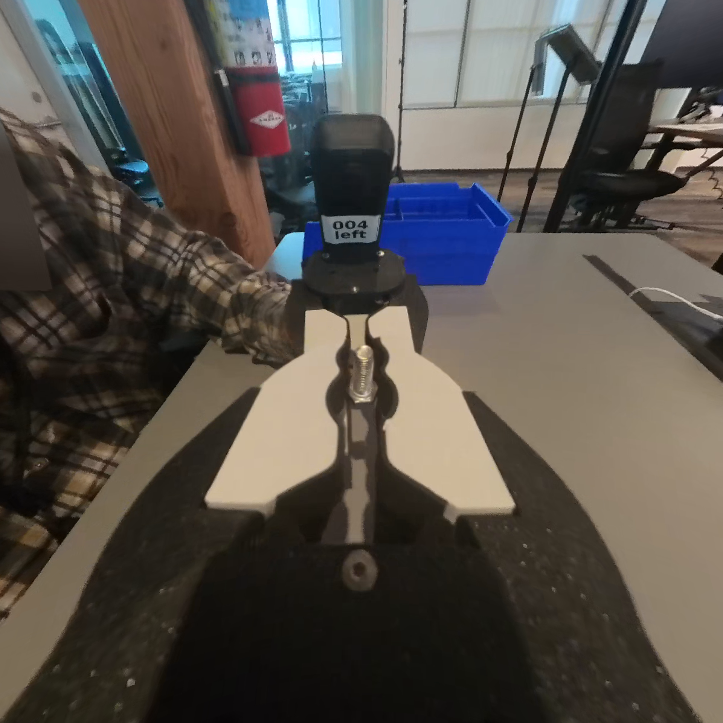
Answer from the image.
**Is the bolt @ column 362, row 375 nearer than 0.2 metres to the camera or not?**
yes

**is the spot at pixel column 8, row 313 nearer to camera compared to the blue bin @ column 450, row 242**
yes

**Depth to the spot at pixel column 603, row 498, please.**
roughly 0.232 metres

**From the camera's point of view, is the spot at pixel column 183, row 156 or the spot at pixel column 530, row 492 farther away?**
the spot at pixel column 183, row 156

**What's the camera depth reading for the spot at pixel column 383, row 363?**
roughly 0.110 metres

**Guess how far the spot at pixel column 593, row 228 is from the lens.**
roughly 2.279 metres

